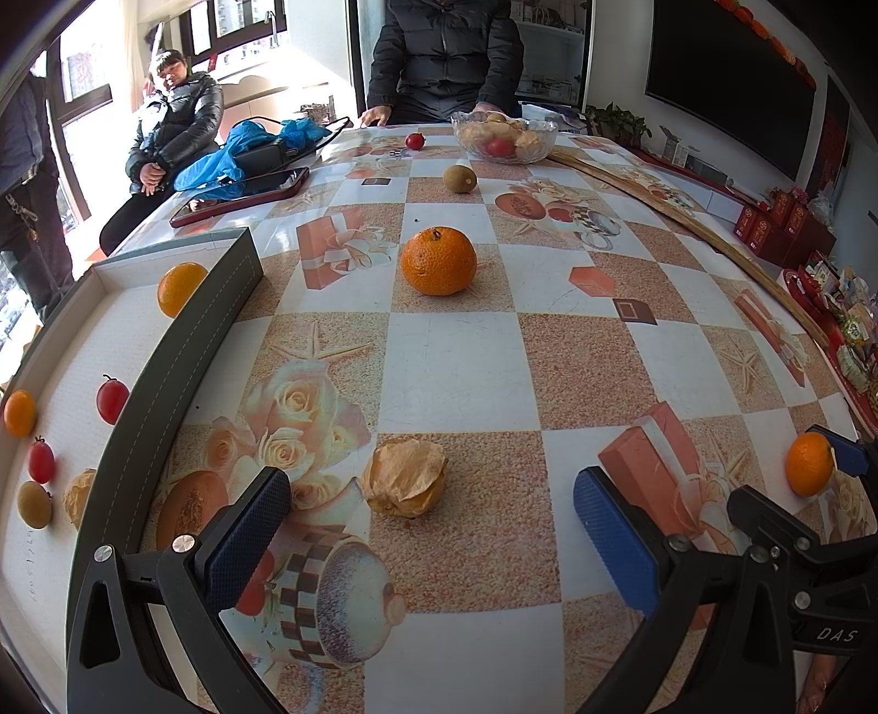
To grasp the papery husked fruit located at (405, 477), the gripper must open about 2.4 cm.
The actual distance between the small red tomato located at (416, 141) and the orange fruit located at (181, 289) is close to 32.3 cm.
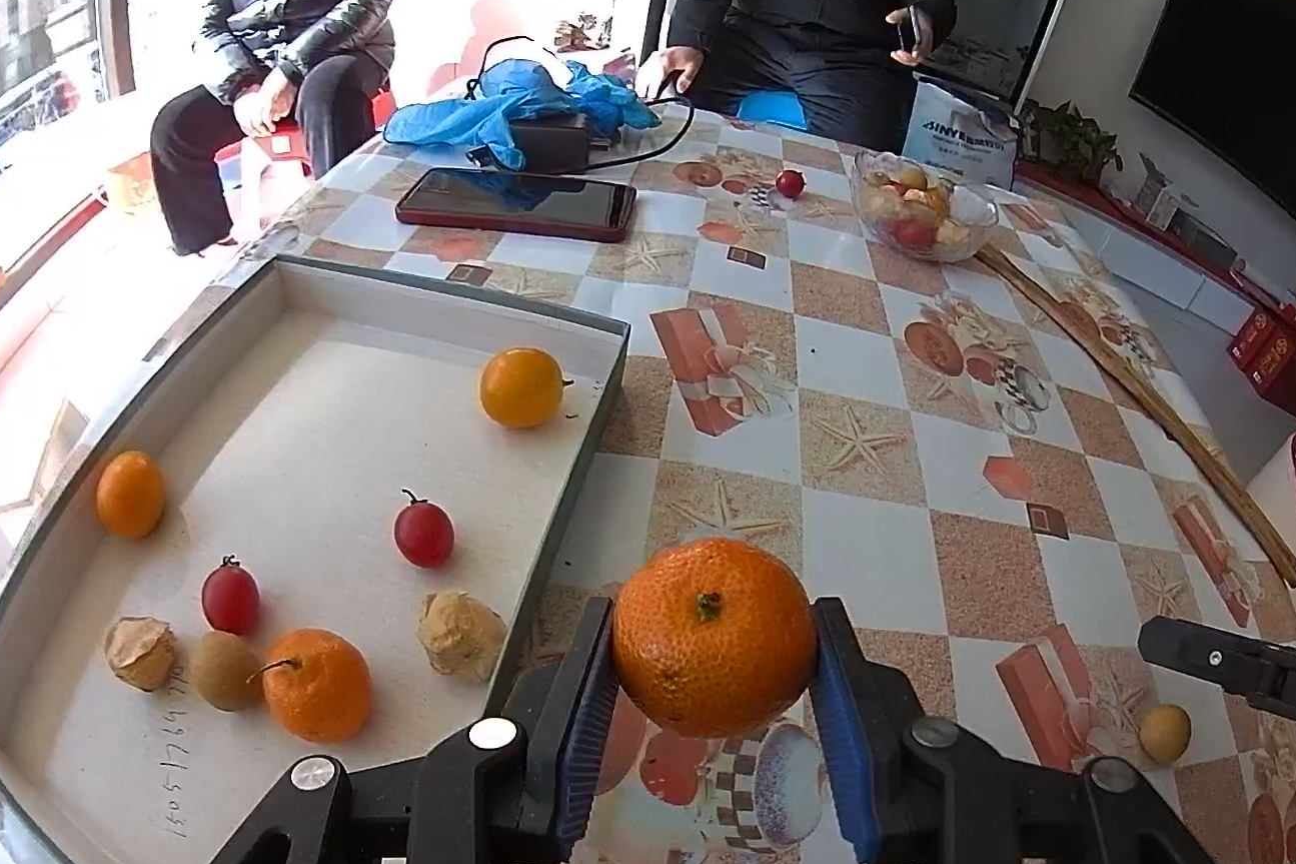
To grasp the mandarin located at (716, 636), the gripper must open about 3.6 cm.
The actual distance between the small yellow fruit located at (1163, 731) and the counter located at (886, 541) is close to 16.1 cm.
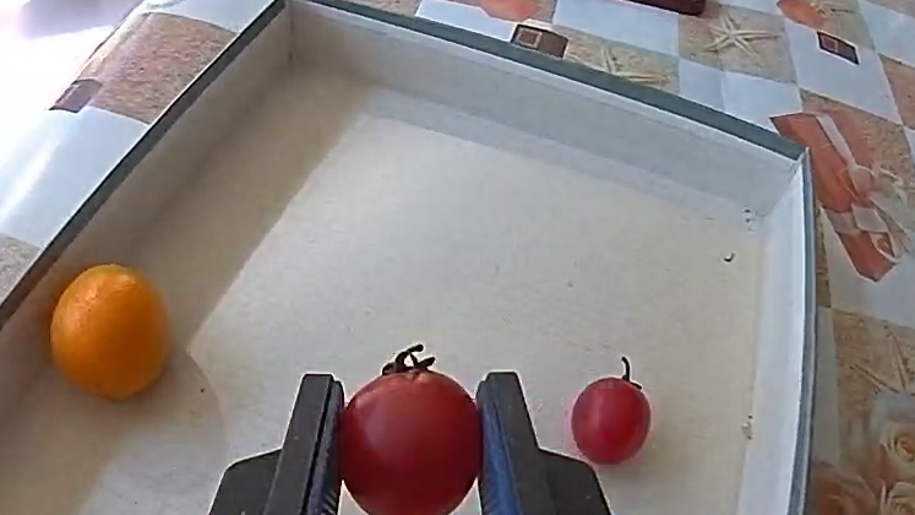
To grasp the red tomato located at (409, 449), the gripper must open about 2.4 cm.
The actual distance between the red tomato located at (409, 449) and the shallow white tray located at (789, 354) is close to 14.5 cm.
